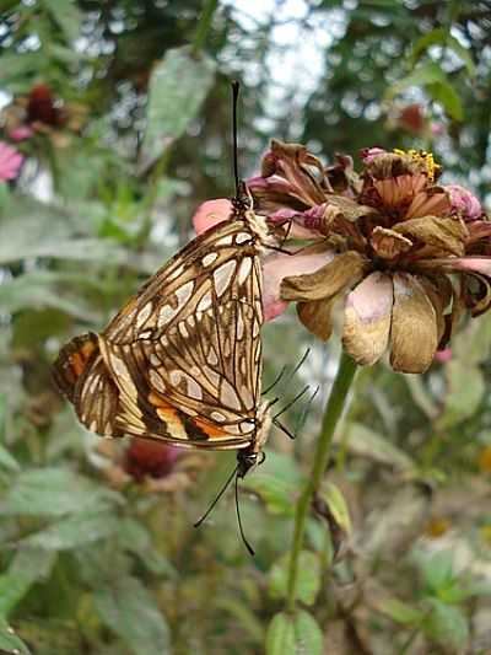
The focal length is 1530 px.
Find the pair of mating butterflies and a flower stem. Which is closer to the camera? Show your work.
Pair of mating butterflies: pixel (184, 349), depth ≈ 25.0 cm
Flower stem: pixel (318, 466), depth ≈ 28.6 cm
Compare the depths: 25.0 < 28.6
Closer to the camera: pair of mating butterflies
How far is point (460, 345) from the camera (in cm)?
38.7
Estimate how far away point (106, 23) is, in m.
0.41
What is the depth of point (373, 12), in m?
0.38
